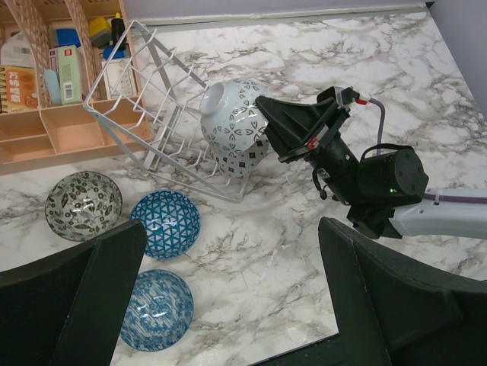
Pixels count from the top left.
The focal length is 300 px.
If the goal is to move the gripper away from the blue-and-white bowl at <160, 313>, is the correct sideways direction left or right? Right.
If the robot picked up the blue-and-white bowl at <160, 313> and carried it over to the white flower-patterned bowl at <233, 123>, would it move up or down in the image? Up.
